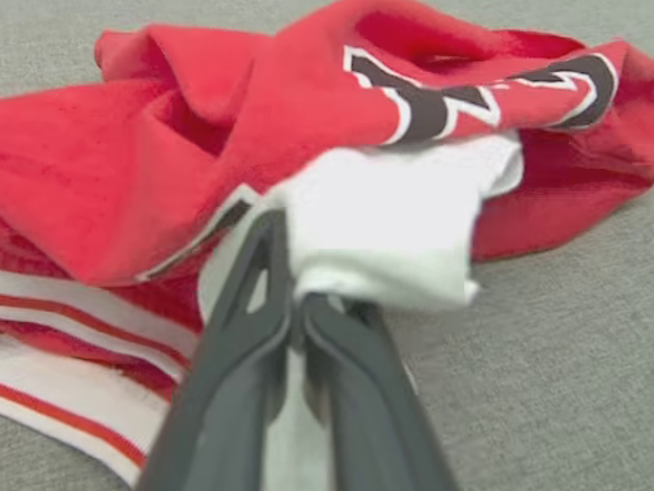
1. For this image, is point [16, 68] less than 20 inches away from the camera?
Yes
2. Is point [560, 194] out past 4 inches from the camera?
Yes
3. Please tell me whether point [510, 343] or point [67, 216] is farther from the camera.
Point [510, 343]
